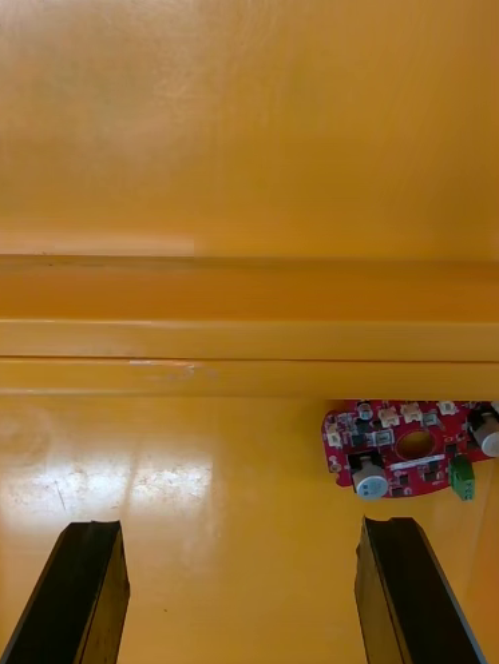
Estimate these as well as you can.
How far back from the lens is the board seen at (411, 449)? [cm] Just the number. 27.3
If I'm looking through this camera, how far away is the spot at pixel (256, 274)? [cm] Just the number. 22.8
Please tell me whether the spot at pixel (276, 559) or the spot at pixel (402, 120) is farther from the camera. spot at pixel (276, 559)
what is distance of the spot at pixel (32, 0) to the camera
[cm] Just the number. 19.7
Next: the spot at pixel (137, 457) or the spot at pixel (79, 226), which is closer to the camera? spot at pixel (79, 226)
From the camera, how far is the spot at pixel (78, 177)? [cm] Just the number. 22.4
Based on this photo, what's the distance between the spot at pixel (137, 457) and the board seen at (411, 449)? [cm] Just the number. 14.1
